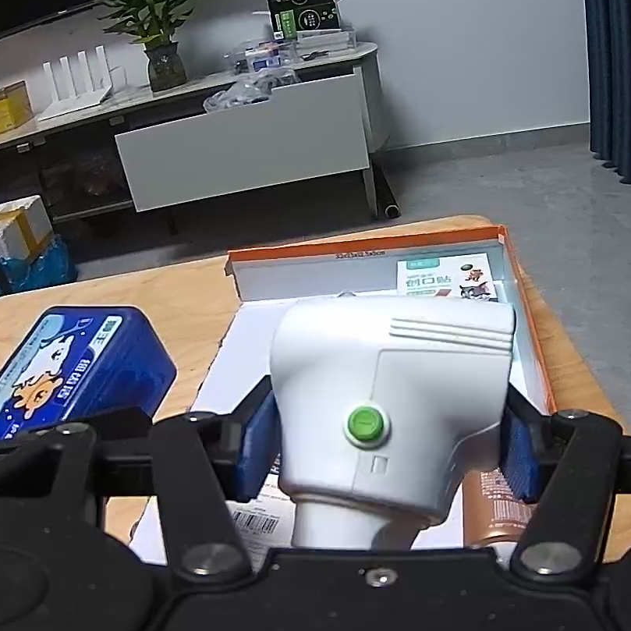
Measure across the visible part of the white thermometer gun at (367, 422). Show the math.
True size ~ 4.3 cm
Opposite edges: (279, 422), (500, 422)
Size in pixels = 500 - 279 = 221 px
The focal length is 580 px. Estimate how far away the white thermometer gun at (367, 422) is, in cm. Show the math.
Depth = focal length * true size / size in pixels = 580 * 4.3 / 221 = 11.3 cm
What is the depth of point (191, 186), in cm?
136.8
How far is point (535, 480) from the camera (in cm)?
9.4
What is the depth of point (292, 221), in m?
1.625
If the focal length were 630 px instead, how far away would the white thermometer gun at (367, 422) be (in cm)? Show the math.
Depth = focal length * true size / size in pixels = 630 * 4.3 / 221 = 12.3 cm
